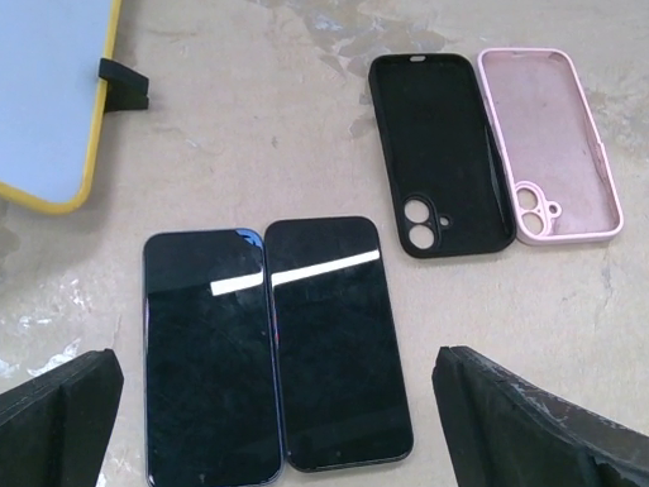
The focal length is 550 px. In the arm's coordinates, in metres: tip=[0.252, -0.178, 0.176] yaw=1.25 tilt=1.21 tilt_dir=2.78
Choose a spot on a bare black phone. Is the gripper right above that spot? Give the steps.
Bare black phone: pixel (346, 420)
Spot straight below the gripper: (263, 421)
Gap right in the image ≈ 0.046 m
Gap up in the image ≈ 0.002 m
Image right, in the arm's axes = (cos(yaw), sin(yaw)) = (cos(1.25), sin(1.25)) = (0.315, 0.949)
Image up, in the arm's axes = (-sin(yaw), cos(yaw)) = (-0.949, 0.315)
Move = gap right × image right + gap up × image up = 0.046 × (0.315, 0.949) + 0.002 × (-0.949, 0.315) = (0.013, 0.044) m
Target = tip + move = (0.252, -0.178) + (0.013, 0.044) = (0.265, -0.134) m
Distance to move = √(0.013² + 0.044²) = 0.046 m
Lined up (within 0.02 m)? 0.046 ≥ 0.02, so no
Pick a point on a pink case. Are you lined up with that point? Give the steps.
Pink case: pixel (566, 203)
Spot straight below the gripper: (263, 421)
Gap right in the image ≈ 0.199 m
Gap up in the image ≈ 0.145 m
Image right, in the arm's axes = (cos(yaw), sin(yaw)) = (cos(1.25), sin(1.25)) = (0.315, 0.949)
Image up, in the arm's axes = (-sin(yaw), cos(yaw)) = (-0.949, 0.315)
Move = gap right × image right + gap up × image up = 0.199 × (0.315, 0.949) + 0.145 × (-0.949, 0.315) = (-0.075, 0.235) m
Target = tip + move = (0.252, -0.178) + (-0.075, 0.235) = (0.177, 0.057) m
Distance to move = √((-0.075)² + 0.235²) = 0.247 m
Lined up (within 0.02 m)? 0.247 ≥ 0.02, so no
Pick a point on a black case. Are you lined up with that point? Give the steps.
Black case: pixel (439, 146)
Spot straight below the gripper: (263, 421)
Gap right in the image ≈ 0.113 m
Gap up in the image ≈ 0.181 m
Image right, in the arm's axes = (cos(yaw), sin(yaw)) = (cos(1.25), sin(1.25)) = (0.315, 0.949)
Image up, in the arm's axes = (-sin(yaw), cos(yaw)) = (-0.949, 0.315)
Move = gap right × image right + gap up × image up = 0.113 × (0.315, 0.949) + 0.181 × (-0.949, 0.315) = (-0.136, 0.164) m
Target = tip + move = (0.252, -0.178) + (-0.136, 0.164) = (0.116, -0.014) m
Distance to move = √((-0.136)² + 0.164²) = 0.213 m
Lined up (within 0.02 m)? 0.213 ≥ 0.02, so no
